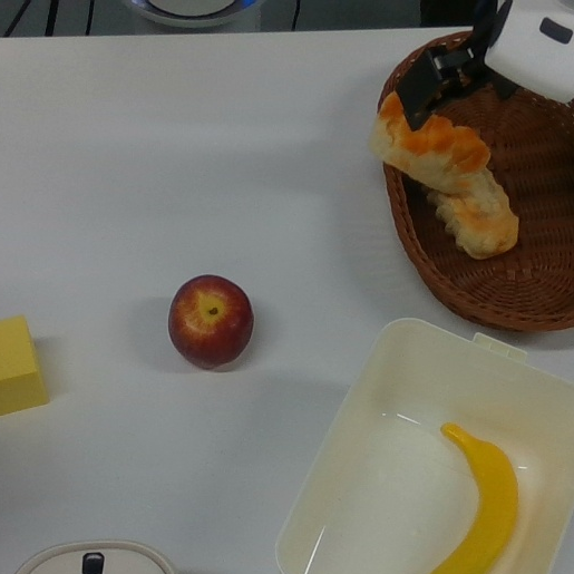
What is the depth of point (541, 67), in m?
0.628
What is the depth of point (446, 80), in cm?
72.5
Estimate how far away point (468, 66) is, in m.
0.730
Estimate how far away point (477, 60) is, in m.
0.725
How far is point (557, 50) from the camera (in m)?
0.628
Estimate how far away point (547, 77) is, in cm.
63.0
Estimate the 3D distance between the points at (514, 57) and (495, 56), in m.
0.012
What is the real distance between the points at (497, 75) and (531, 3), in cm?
11.9
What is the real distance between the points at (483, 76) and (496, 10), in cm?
6.8
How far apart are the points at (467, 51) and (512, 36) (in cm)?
11.0
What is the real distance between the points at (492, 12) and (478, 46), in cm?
2.9
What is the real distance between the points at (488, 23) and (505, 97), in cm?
15.1
